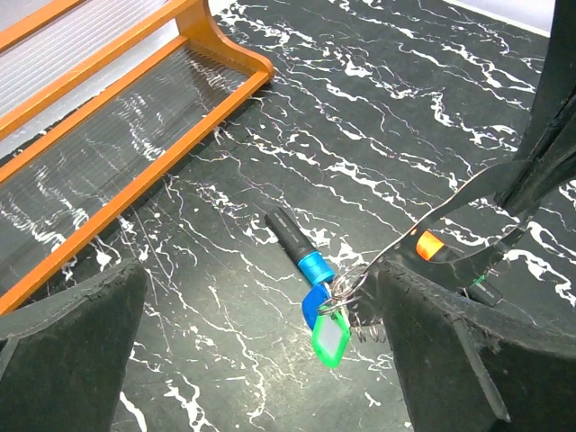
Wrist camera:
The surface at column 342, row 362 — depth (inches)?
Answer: 14.6 inches.
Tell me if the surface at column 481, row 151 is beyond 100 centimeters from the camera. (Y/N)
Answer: N.
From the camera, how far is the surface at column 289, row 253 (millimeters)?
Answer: 424 millimeters.
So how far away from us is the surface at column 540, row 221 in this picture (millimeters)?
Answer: 444 millimeters.
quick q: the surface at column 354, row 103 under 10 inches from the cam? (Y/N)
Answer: N.
